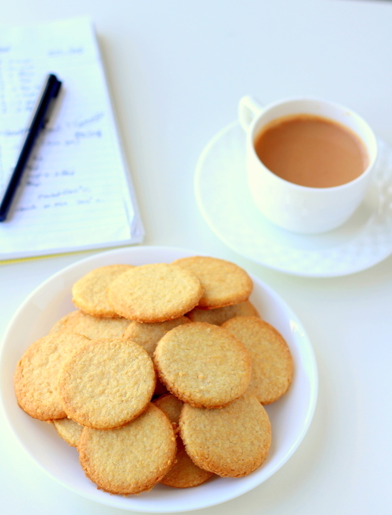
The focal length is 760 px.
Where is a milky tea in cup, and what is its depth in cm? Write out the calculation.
Location: (307, 162)
Edge pixels: (248, 96), (349, 215)
Span in the image = sqrt((349 - 248)**2 + (215 - 96)**2) = 156 px
Physical span ~ 11.1 cm
Depth = focal length * physical span / span in the image = 760 * 11.1 / 156 = 54.1 cm
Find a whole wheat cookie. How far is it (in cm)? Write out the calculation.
Location: (129, 453)
Edge pixels: (84, 471), (174, 436)
Span in the image = sqrt((174 - 84)**2 + (471 - 436)**2) = 97 px
Physical span ~ 5.5 cm
Depth = focal length * physical span / span in the image = 760 * 5.5 / 97 = 43.1 cm
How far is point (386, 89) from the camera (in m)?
0.664
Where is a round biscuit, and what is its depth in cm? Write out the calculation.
Location: (203, 365)
Edge pixels: (157, 345), (247, 384)
Span in the image = sqrt((247 - 157)**2 + (384 - 345)**2) = 98 px
Physical span ~ 5.9 cm
Depth = focal length * physical span / span in the image = 760 * 5.9 / 98 = 45.8 cm
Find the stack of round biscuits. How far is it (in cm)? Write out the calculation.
Location: (159, 375)
Edge pixels: (16, 391), (291, 359)
Span in the image = sqrt((291 - 16)**2 + (391 - 359)**2) = 277 px
Physical span ~ 16.6 cm
Depth = focal length * physical span / span in the image = 760 * 16.6 / 277 = 45.5 cm
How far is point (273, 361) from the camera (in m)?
0.480
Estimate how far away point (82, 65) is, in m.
0.639
